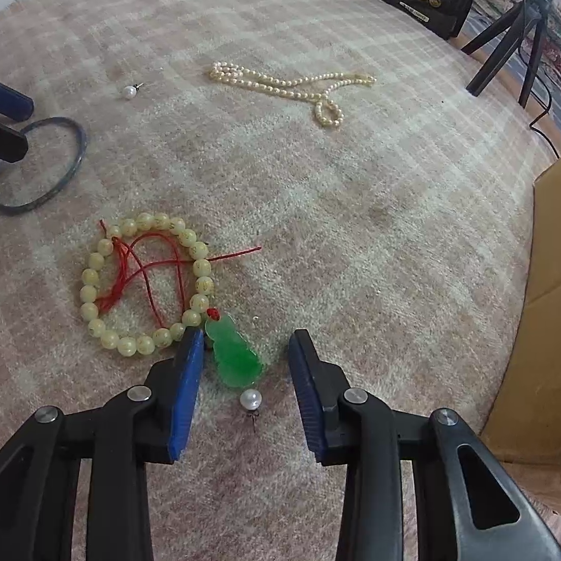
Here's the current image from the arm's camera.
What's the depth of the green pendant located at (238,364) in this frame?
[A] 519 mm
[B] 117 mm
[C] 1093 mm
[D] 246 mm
B
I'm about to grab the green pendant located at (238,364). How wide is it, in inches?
0.6 in
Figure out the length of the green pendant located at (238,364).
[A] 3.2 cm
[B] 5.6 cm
A
